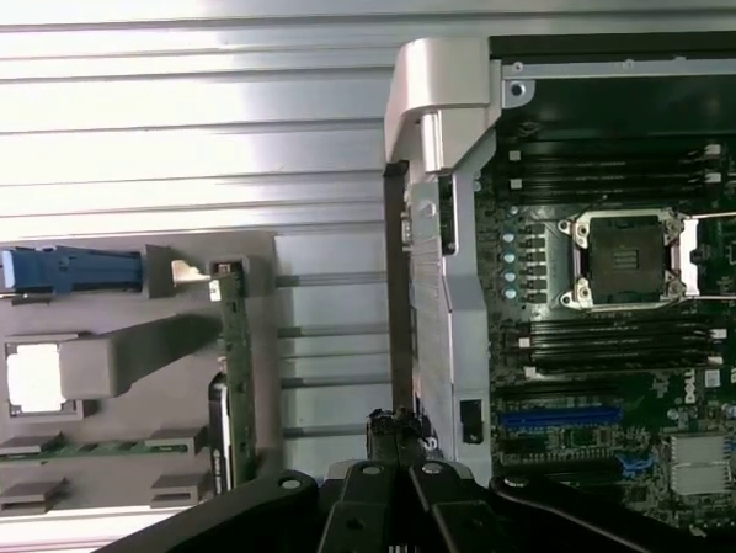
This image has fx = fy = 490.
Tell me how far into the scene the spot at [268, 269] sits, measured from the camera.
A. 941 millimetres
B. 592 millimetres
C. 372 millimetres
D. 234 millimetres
C.
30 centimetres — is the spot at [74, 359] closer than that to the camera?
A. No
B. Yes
B.
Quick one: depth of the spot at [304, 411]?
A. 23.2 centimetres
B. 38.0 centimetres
B.
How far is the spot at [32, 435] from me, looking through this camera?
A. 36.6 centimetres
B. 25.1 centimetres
A.
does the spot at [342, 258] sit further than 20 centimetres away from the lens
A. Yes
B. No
A.
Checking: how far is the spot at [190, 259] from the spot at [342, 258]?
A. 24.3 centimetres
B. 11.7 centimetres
B.
